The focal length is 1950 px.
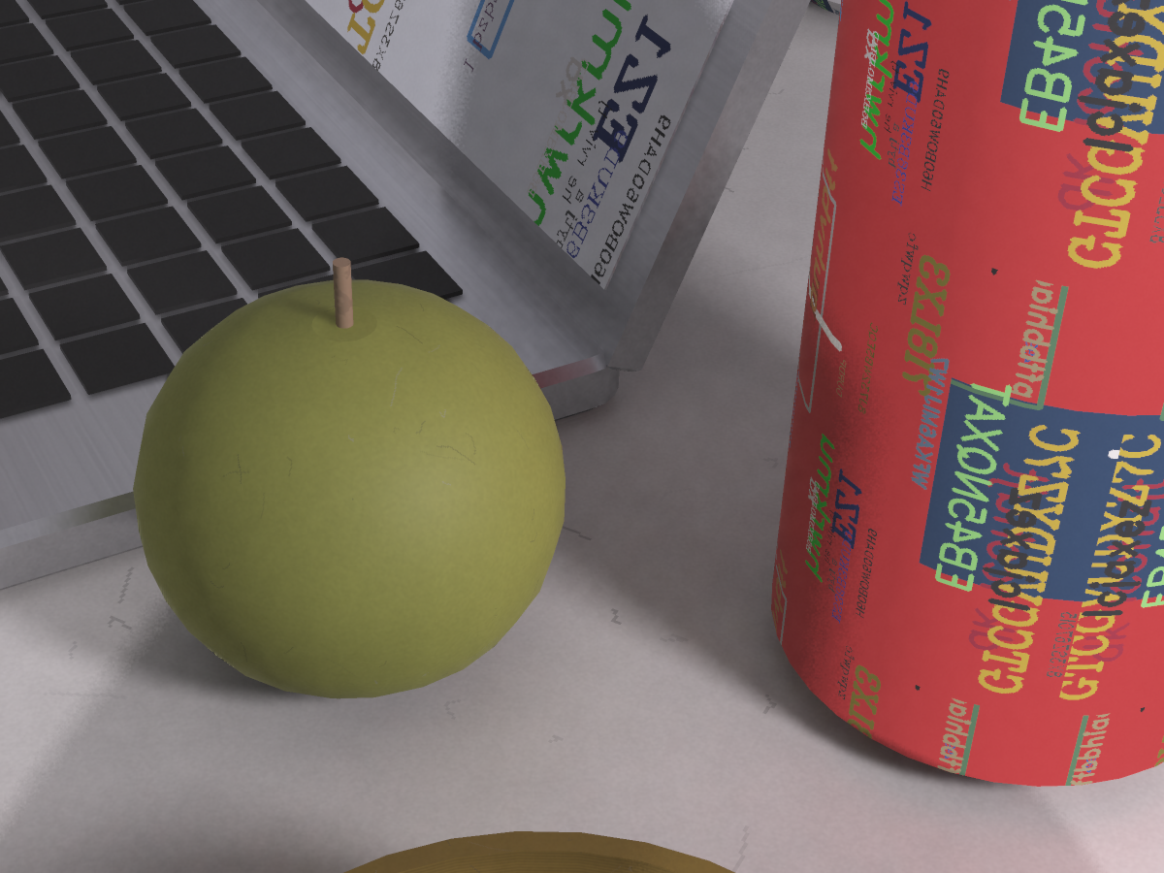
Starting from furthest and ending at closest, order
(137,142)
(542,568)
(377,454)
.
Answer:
(137,142) > (542,568) > (377,454)

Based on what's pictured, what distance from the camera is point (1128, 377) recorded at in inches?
9.41

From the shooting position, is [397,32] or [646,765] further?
[397,32]

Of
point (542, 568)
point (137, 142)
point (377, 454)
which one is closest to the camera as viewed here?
point (377, 454)

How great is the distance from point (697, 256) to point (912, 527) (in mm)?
154

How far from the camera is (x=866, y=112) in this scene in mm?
244

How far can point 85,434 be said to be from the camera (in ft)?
1.091

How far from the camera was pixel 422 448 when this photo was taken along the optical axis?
267 millimetres

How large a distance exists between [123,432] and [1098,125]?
0.180 meters

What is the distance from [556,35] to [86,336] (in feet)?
0.346

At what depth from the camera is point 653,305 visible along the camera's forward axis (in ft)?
1.160

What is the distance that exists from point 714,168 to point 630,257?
0.023 metres

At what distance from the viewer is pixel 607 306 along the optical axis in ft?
1.173

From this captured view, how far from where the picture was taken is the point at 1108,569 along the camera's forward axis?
25.8 centimetres

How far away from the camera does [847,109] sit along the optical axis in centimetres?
24.9

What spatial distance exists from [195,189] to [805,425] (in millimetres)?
169

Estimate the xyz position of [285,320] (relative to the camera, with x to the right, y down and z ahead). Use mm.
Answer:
(-42, -17, 279)

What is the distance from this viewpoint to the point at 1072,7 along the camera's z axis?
214 mm

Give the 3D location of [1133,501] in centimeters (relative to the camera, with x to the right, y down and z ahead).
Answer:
(7.1, 0.8, 25.1)

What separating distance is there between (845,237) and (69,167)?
206mm

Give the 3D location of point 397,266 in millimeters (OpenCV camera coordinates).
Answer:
(-36, -33, 377)

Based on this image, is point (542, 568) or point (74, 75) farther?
point (74, 75)

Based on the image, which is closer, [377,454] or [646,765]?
[377,454]
